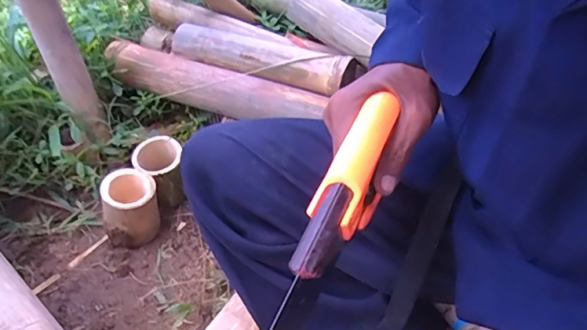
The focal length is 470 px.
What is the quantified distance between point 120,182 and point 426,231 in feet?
1.624

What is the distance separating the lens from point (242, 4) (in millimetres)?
942

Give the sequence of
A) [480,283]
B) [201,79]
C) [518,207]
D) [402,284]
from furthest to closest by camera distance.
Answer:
[201,79], [402,284], [480,283], [518,207]

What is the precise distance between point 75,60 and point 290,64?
1.143 feet

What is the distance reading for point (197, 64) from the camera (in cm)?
83.4

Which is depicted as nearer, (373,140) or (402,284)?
(373,140)

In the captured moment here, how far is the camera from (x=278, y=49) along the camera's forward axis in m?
0.815

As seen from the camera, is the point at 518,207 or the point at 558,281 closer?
the point at 518,207

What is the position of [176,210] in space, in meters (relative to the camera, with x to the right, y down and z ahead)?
(-0.198, 0.078, 0.794)

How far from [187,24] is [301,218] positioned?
51.7 cm

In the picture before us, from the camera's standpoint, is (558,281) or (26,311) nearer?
(558,281)

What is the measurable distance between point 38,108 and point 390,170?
70.8 centimetres

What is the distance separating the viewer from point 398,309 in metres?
0.482

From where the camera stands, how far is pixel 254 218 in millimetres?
521

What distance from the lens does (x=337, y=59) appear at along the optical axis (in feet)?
2.507

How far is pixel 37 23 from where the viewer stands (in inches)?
27.25

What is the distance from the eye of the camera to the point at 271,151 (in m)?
0.518

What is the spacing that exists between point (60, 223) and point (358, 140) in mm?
632

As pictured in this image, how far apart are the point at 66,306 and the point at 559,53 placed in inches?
27.31

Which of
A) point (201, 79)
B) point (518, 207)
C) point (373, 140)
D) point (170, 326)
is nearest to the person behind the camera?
point (518, 207)

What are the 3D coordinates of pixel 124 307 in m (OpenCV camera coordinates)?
(-0.246, 0.207, 0.679)

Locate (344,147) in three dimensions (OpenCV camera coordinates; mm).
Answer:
(37, -13, 332)

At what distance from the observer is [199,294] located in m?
0.685
